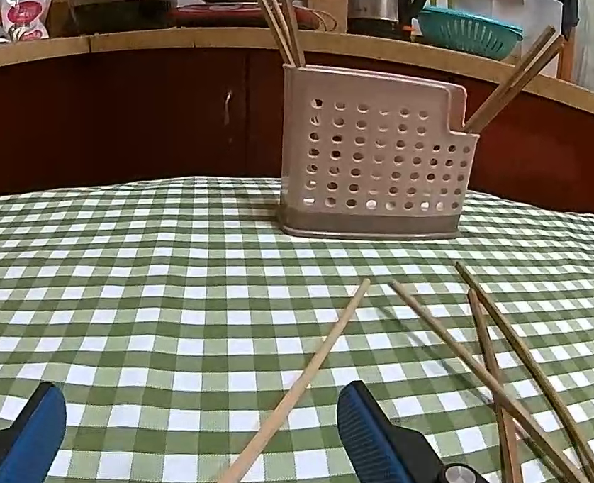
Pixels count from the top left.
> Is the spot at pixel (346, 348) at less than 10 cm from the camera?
no
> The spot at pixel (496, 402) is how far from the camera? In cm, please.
21.9 cm
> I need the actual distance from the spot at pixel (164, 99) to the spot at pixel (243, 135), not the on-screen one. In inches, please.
7.0 in
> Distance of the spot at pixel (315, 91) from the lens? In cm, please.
33.4 cm
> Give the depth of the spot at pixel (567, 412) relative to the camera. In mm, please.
208 mm
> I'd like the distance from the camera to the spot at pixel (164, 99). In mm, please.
809 mm
